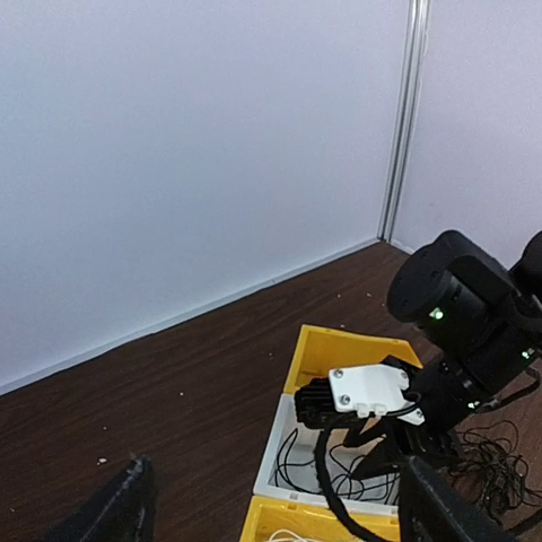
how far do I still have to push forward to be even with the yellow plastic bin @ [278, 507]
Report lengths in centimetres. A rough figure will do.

Approximately 12 centimetres

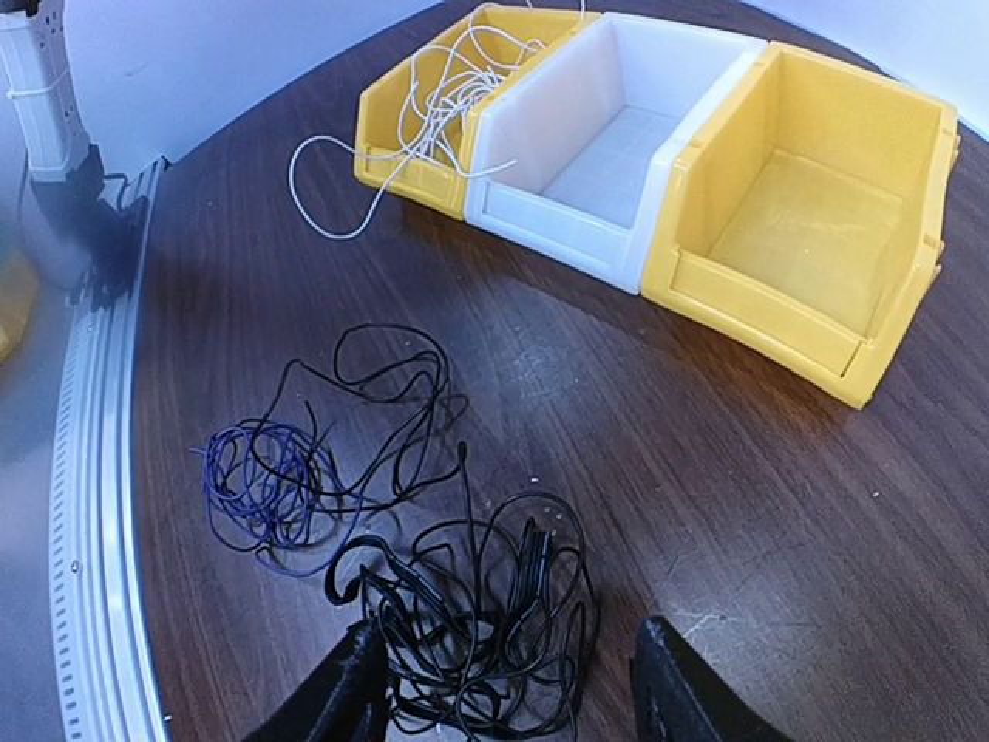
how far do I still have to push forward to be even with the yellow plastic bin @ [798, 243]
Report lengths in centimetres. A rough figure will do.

Approximately 21 centimetres

